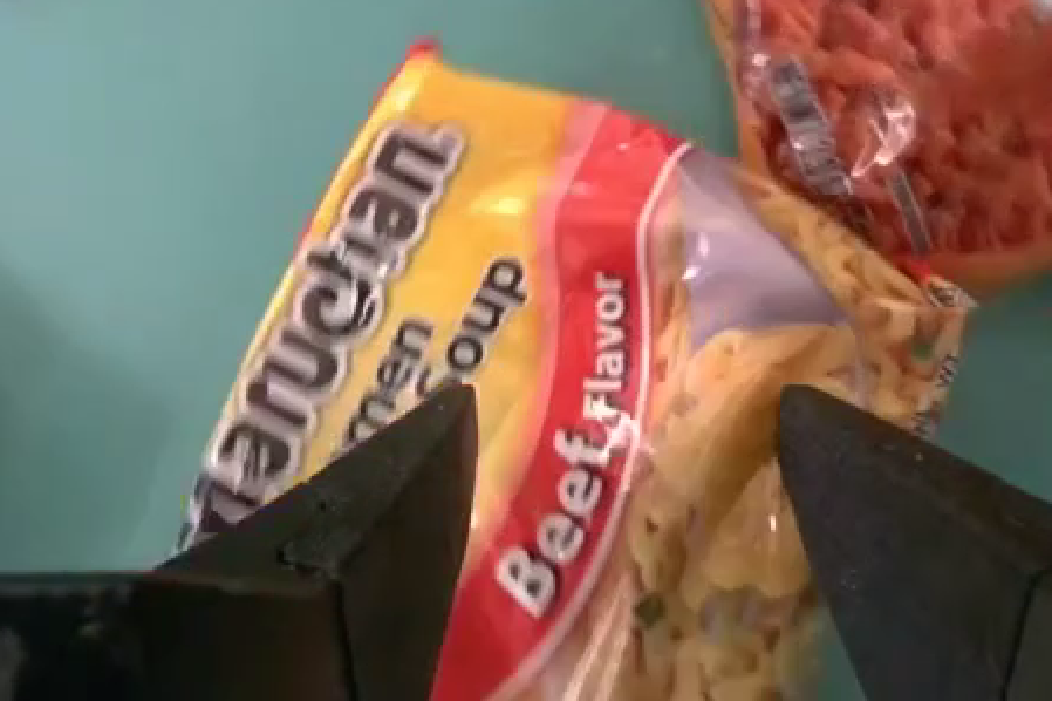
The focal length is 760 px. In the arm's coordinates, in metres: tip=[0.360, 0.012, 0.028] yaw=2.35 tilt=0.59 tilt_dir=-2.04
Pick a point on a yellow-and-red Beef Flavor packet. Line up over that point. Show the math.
Yellow-and-red Beef Flavor packet: pixel (507, 327)
Where the gripper would land: (631, 419)
Gap right in the picture ≈ -0.014 m
Gap up in the picture ≈ 0.011 m
Picture right, in the arm's axes = (cos(yaw), sin(yaw)) = (cos(2.35), sin(2.35)) = (-0.703, 0.711)
Picture up, in the arm's axes = (-sin(yaw), cos(yaw)) = (-0.711, -0.703)
Move = gap right * picture right + gap up * picture up = -0.014 * (-0.703, 0.711) + 0.011 * (-0.711, -0.703) = (0.002, -0.018) m
Target = tip + move = (0.360, 0.012) + (0.002, -0.018) = (0.362, -0.006) m
Length of the move = sqrt(0.002^2 + (-0.018)^2) = 0.018 m
Lined up before moving (within 0.02 m)? 0.018 < 0.02, so yes
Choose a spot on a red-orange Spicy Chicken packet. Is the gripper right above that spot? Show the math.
Red-orange Spicy Chicken packet: pixel (978, 69)
Where the gripper would land: (631, 419)
Gap right in the picture ≈ 0.048 m
Gap up in the picture ≈ 0.044 m
Picture right, in the arm's axes = (cos(yaw), sin(yaw)) = (cos(2.35), sin(2.35)) = (-0.703, 0.711)
Picture up, in the arm's axes = (-sin(yaw), cos(yaw)) = (-0.711, -0.703)
Move = gap right * picture right + gap up * picture up = 0.048 * (-0.703, 0.711) + 0.044 * (-0.711, -0.703) = (-0.065, 0.003) m
Target = tip + move = (0.360, 0.012) + (-0.065, 0.003) = (0.295, 0.015) m
Length of the move = sqrt((-0.065)^2 + 0.003^2) = 0.065 m
Lined up (within 0.02 m)? 0.065 >= 0.02, so no
